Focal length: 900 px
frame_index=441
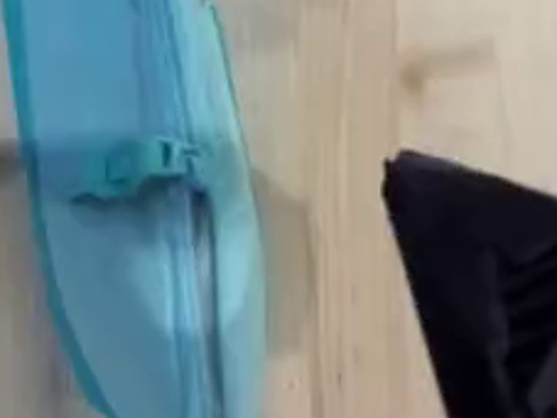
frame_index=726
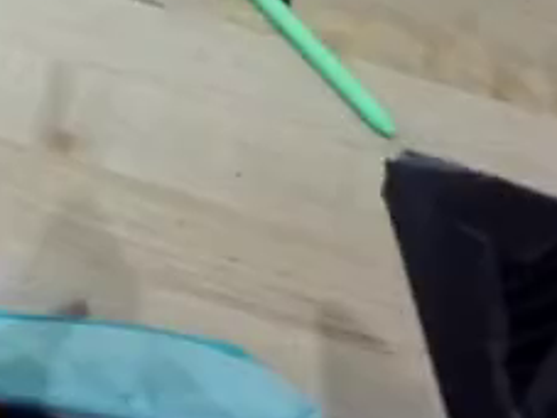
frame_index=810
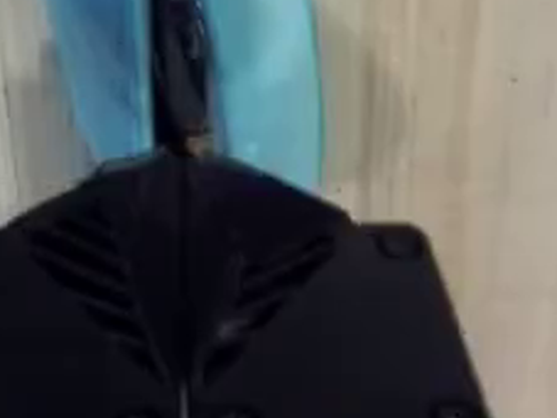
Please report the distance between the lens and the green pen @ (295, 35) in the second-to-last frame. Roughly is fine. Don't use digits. Forty-four centimetres
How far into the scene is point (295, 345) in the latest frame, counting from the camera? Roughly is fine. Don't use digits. Fifteen centimetres
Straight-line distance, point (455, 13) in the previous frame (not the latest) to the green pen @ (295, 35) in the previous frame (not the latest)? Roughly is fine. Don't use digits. Nine centimetres
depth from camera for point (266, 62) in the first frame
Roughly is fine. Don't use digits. Thirty-seven centimetres
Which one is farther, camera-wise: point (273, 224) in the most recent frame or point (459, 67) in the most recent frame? Point (459, 67) in the most recent frame
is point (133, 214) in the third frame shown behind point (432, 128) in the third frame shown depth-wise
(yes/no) No
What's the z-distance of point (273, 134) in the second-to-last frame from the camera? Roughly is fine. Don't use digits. Forty-three centimetres
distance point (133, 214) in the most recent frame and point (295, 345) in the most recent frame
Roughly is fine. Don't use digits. Five centimetres
